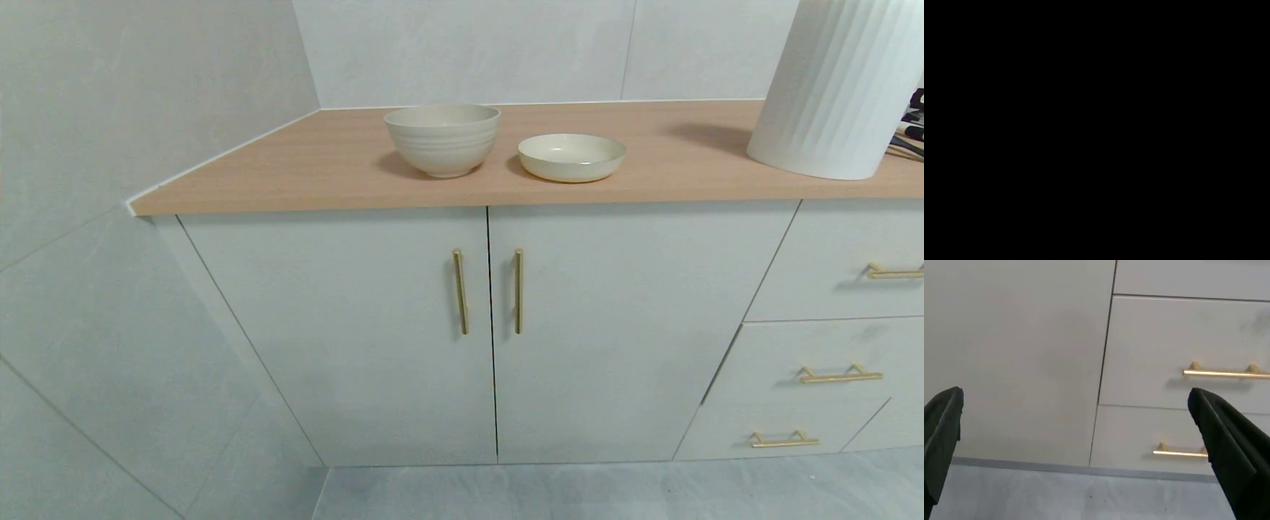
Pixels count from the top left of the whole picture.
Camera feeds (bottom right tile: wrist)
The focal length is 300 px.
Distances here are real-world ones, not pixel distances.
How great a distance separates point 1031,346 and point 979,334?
0.08 m

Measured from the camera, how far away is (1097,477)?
0.77 meters

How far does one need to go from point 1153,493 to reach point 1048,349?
1.531 feet

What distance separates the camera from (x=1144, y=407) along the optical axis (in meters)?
0.57

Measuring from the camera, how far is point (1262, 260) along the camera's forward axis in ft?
1.34

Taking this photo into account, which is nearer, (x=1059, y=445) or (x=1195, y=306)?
(x=1195, y=306)

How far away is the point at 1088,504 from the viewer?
715 mm

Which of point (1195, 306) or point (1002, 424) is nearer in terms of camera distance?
point (1195, 306)

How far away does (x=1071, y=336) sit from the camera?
1.523 feet

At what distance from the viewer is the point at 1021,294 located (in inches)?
16.50

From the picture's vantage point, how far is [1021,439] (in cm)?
63.2

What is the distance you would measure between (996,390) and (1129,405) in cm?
24.6

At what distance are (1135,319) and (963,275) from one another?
0.25m

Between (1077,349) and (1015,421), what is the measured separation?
21.4 cm

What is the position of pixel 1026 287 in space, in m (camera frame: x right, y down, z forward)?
(-0.099, -0.142, 0.413)

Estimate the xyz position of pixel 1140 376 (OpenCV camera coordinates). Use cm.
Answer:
(7.1, -2.2, 51.9)

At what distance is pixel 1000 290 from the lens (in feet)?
1.36

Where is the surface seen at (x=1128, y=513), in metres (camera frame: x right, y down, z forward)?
(0.072, 0.289, 0.709)

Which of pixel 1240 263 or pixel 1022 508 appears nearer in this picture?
pixel 1240 263

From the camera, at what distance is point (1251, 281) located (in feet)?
1.40

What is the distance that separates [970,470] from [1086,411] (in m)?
0.40
